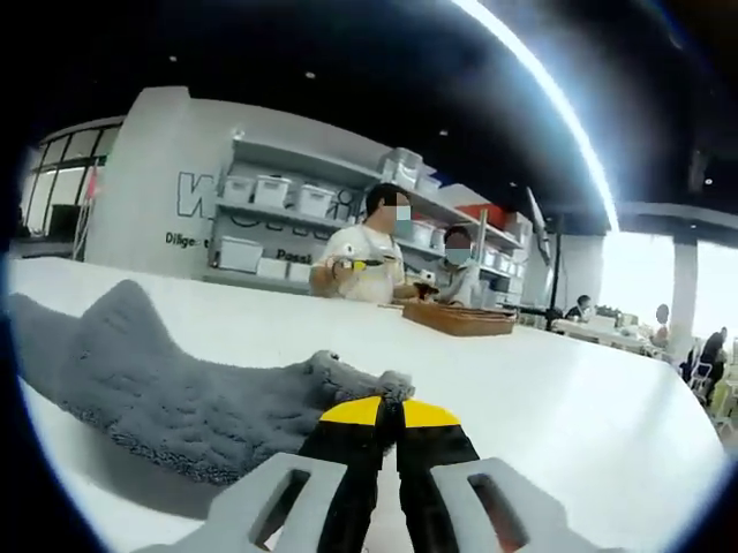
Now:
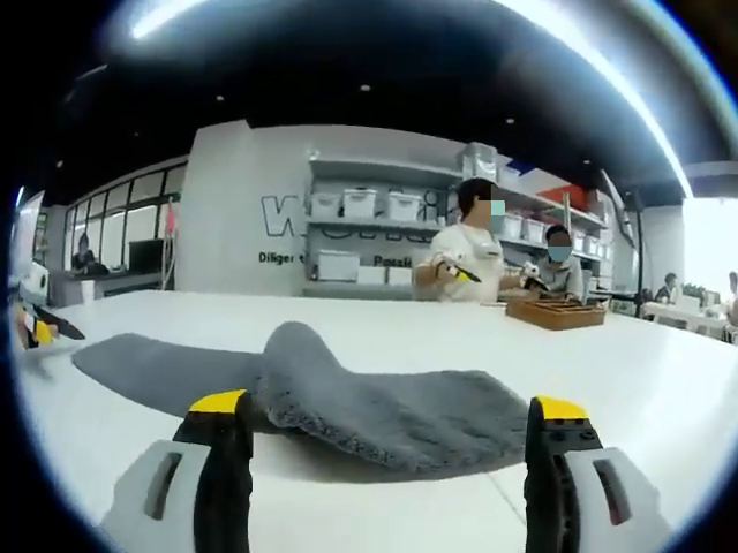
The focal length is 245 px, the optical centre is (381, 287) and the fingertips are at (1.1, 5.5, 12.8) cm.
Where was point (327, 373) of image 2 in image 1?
[144, 346]
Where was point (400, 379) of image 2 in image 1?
[239, 370]
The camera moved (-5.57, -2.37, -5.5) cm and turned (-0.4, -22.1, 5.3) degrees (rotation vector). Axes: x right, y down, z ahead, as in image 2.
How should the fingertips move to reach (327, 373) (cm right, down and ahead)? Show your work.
Match in image 1: (144, 346)
Lens distortion: too large to triangulate
Estimated depth ≈ 24.4 cm
Right of the camera ≈ -5.7 cm
Down from the camera ≈ 9.2 cm
Offset = (right, down, depth) − fingertips = (-5.7, 9.2, 24.4) − (1.1, 5.5, 12.8) = (-6.8, 3.7, 11.6) cm
Is that point where the fingertips would close? no
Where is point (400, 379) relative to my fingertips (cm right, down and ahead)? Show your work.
Match in image 1: (239, 370)
Lens distortion: too large to triangulate
Estimated depth ≈ 29.1 cm
Right of the camera ≈ 2.4 cm
Down from the camera ≈ 11.6 cm
Offset = (right, down, depth) − fingertips = (2.4, 11.6, 29.1) − (1.1, 5.5, 12.8) = (1.3, 6.1, 16.3) cm
Is that point where the fingertips would close? no
